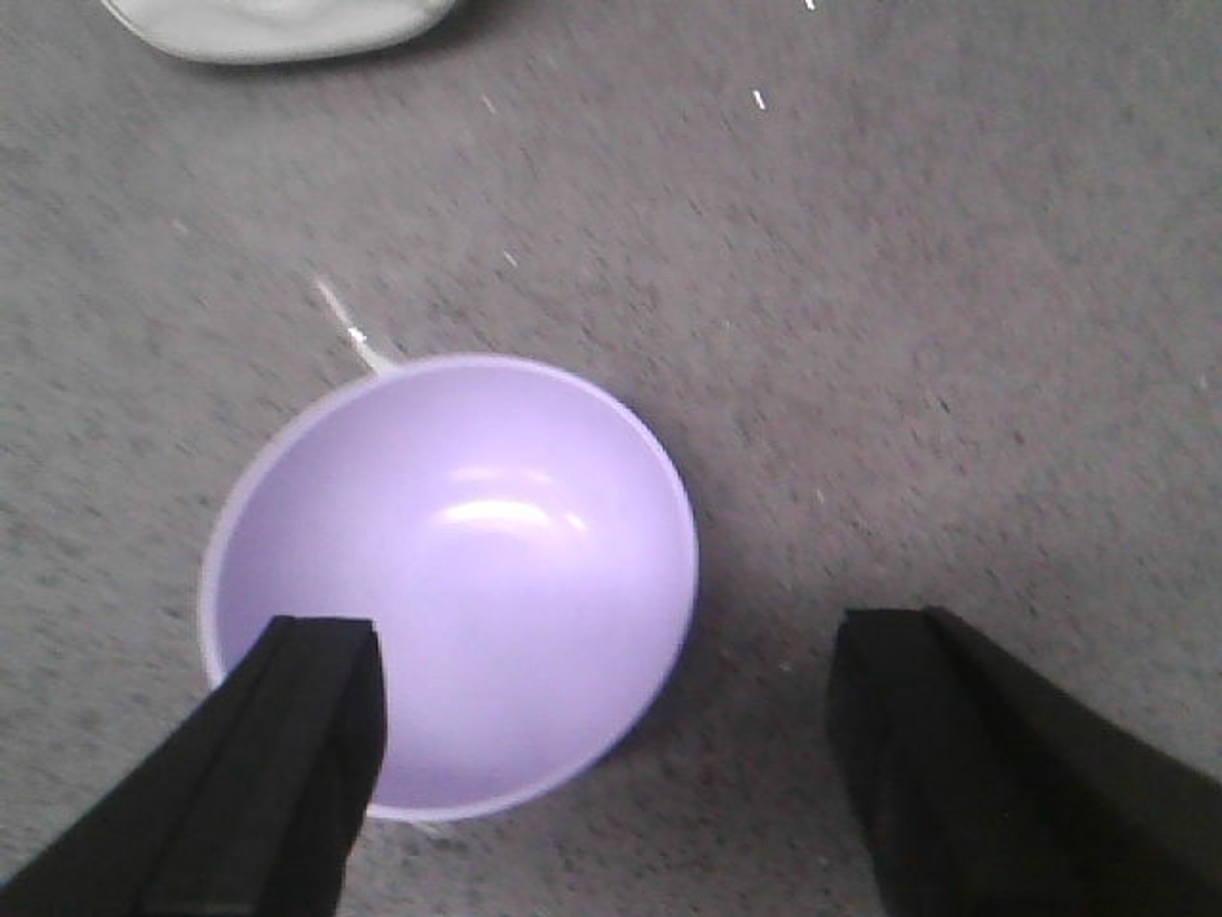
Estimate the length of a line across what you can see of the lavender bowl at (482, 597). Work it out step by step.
True span ≈ 12.9 cm
Endpoints: (284, 431), (630, 722)
Apparent span = √((630 − 284)² + (722 − 431)²) = 452 px
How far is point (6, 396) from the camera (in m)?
0.350
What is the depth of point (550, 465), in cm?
29.7
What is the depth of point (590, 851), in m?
0.274
